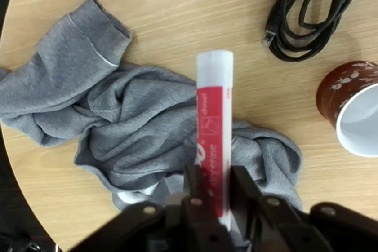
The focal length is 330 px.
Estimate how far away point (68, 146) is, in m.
0.541
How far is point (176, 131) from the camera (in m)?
0.451
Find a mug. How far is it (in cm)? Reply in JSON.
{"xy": [349, 84], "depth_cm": 38.4}
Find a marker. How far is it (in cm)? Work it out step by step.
Location: (214, 114)
Opposite edges: (197, 139), (231, 140)
Span in pixels = sqrt((231 - 197)^2 + (140 - 139)^2) = 34 px
Physical span: about 1.7 cm
Depth = focal length * physical span / span in pixels = 330 * 1.7 / 34 = 16.5 cm
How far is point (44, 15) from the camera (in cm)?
45.3
